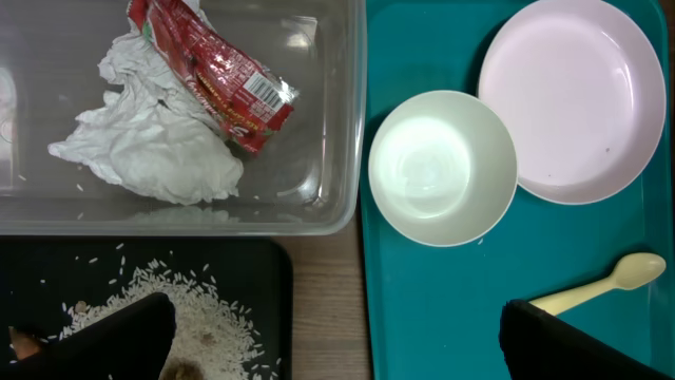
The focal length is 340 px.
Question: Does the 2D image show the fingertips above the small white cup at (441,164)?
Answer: no

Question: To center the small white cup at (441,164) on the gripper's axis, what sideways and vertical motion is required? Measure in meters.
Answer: right 0.092 meters / down 0.040 meters

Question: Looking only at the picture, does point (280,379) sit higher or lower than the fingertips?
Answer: lower

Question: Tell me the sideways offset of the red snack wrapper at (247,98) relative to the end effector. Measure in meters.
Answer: left 0.070 meters

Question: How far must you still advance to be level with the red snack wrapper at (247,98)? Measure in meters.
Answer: 0.195 meters

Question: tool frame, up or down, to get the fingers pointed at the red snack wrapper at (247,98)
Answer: up

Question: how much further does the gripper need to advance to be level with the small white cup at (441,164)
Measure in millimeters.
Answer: 214 millimeters

